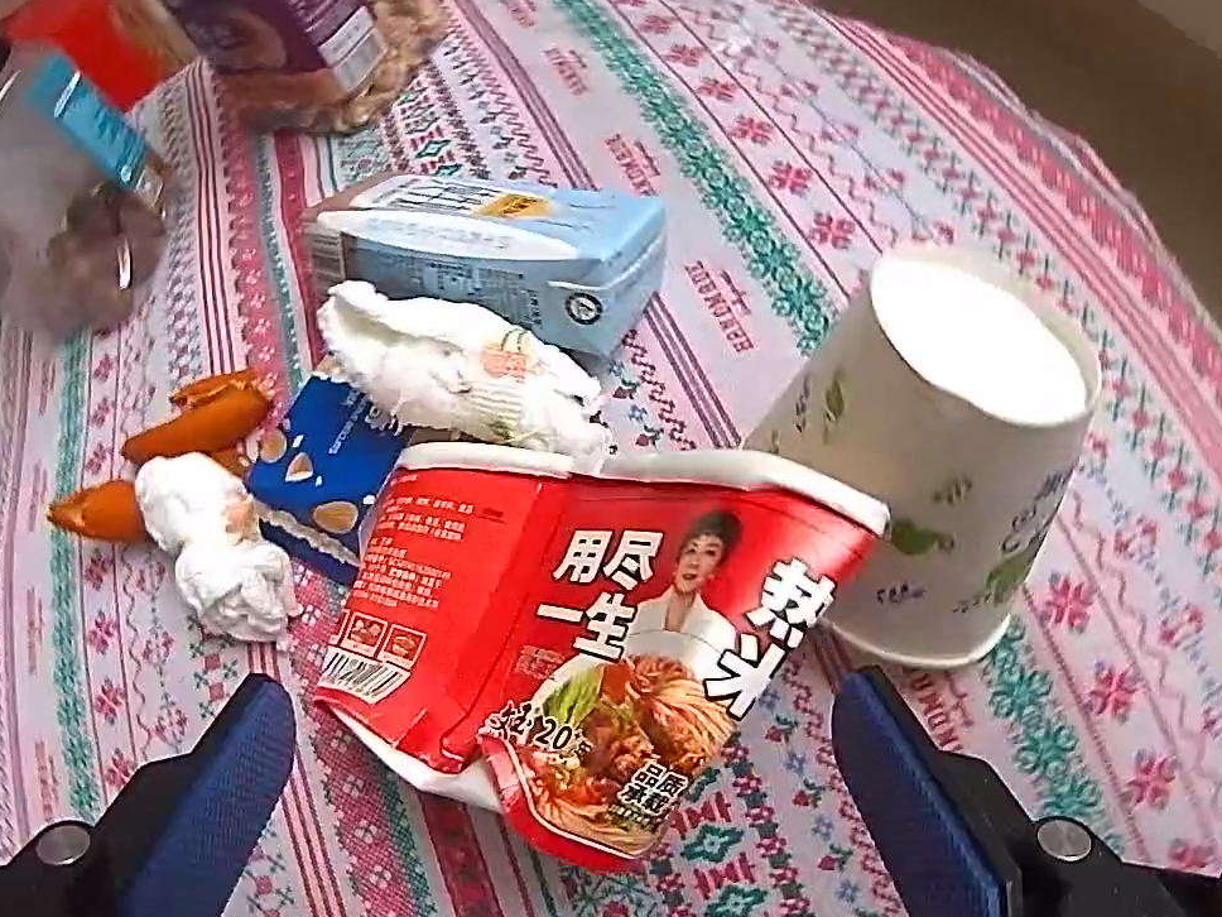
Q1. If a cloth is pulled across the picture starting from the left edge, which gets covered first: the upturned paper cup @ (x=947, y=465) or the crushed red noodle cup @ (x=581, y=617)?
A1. The crushed red noodle cup.

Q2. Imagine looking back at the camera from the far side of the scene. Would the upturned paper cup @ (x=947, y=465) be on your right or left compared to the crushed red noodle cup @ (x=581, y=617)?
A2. Left.

